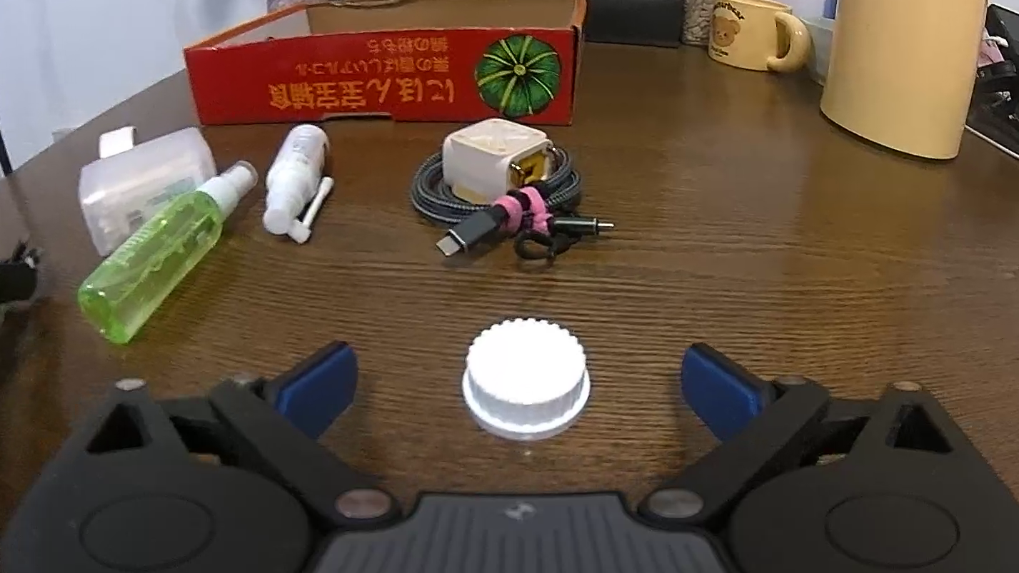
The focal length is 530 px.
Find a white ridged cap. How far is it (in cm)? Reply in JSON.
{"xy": [526, 385], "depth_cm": 15.0}
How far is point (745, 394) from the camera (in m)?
0.100
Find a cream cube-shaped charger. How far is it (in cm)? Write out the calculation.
Position in the image: (494, 156)
Edge pixels: (444, 180), (545, 134)
Size in the image = √((545 - 444)² + (180 - 134)²) = 111 px
True size ≈ 5.7 cm
Depth = focal length × true size / size in the image = 530 × 5.7 / 111 = 27.2 cm
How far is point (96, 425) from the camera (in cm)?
6.0
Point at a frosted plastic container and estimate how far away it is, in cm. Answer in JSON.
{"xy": [126, 188], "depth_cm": 22.4}
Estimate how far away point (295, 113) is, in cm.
38.7
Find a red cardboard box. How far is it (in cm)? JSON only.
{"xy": [431, 56], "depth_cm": 35.2}
